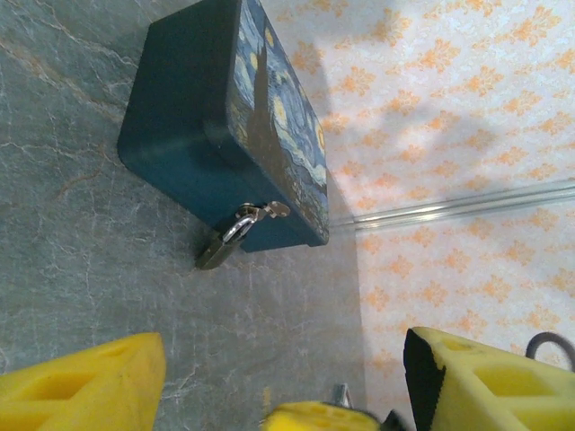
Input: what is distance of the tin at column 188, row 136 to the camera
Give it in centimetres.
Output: 18.1
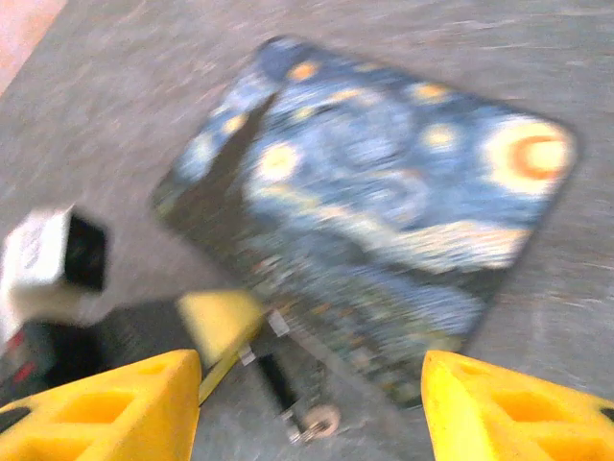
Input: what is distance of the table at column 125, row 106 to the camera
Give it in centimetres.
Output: 36.7
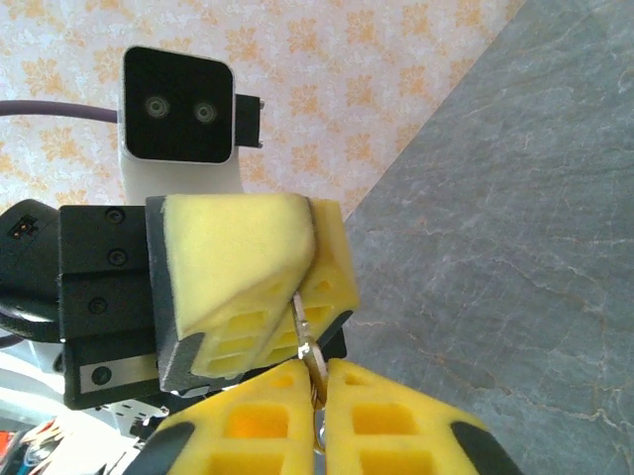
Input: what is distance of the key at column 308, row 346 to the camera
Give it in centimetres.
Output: 8.6
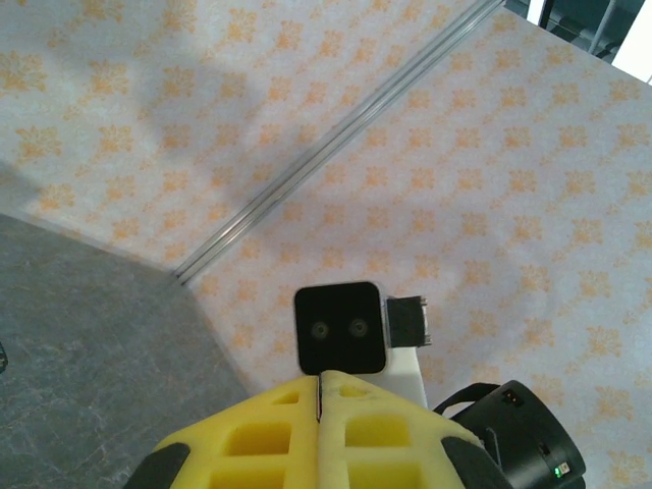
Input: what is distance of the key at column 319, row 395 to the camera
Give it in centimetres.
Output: 7.8
